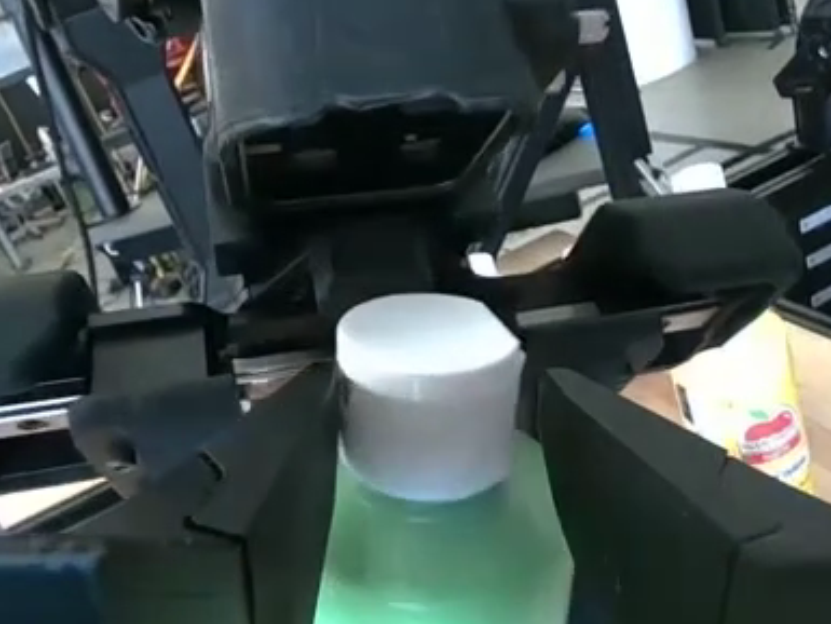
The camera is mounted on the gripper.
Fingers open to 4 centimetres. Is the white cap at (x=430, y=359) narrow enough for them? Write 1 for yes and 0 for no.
1
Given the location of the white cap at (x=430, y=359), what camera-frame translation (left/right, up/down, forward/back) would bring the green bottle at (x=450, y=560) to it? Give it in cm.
0.3 to the left, then 2.8 up, then 0.0 back
